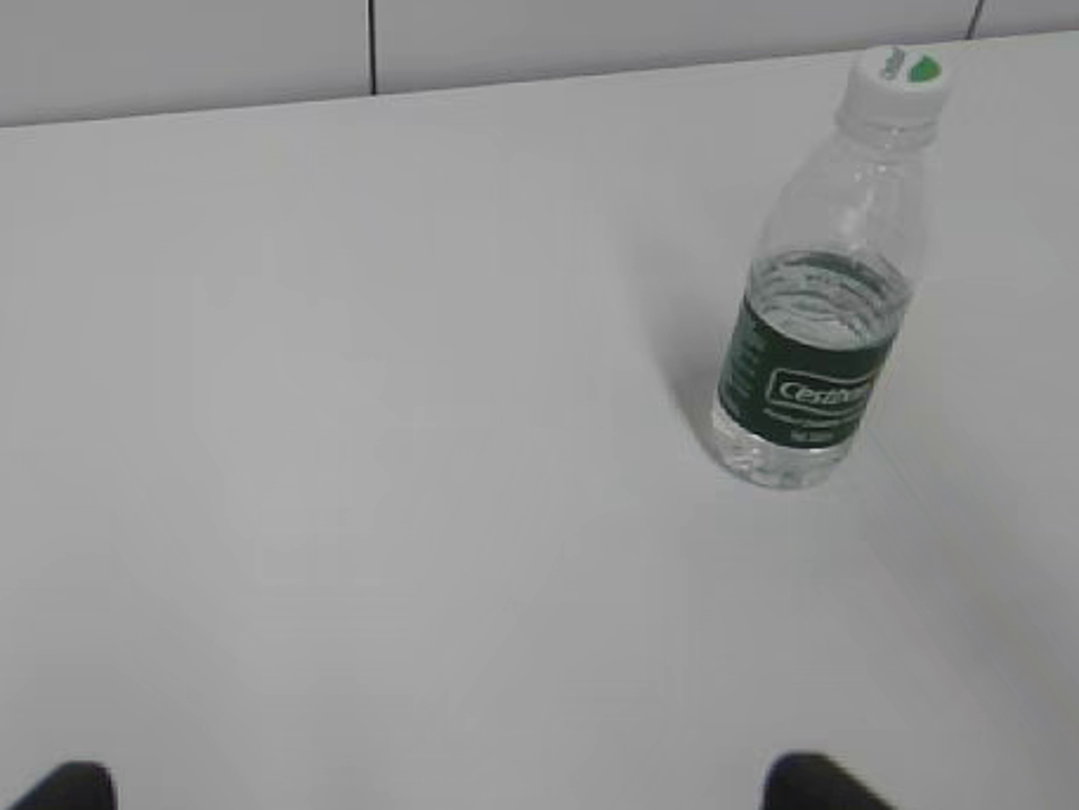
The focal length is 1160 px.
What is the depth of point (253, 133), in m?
0.703
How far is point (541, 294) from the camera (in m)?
0.590
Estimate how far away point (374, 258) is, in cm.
61.4
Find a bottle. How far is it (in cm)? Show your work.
Location: (822, 291)
Endpoints: (768, 485), (905, 48)
Size in pixels = √((905 − 768)² + (485 − 48)²) = 458 px
Actual size ≈ 17.4 cm
Depth = focal length × actual size ÷ size in pixels = 1160 × 17.4 ÷ 458 = 44.1 cm
